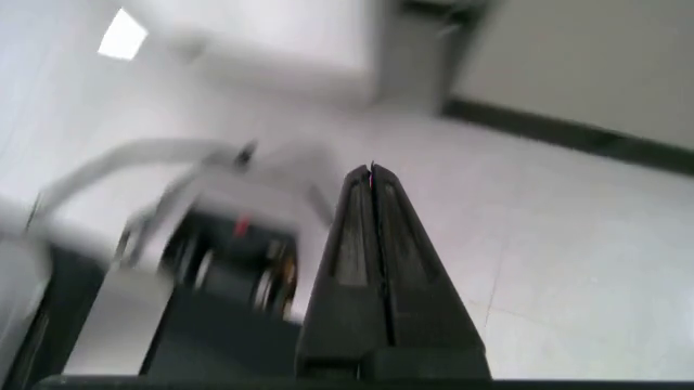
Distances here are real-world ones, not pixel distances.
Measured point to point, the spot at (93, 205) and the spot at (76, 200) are 2.1 inches apart.
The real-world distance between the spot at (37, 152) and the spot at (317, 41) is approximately 34.2 inches.
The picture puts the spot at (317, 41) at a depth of 35.3 inches.
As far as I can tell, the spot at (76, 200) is 39.5 inches from the camera.
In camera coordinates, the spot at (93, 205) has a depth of 39.4 inches.
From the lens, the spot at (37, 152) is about 39.9 inches away.
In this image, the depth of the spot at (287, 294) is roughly 35.0 inches.
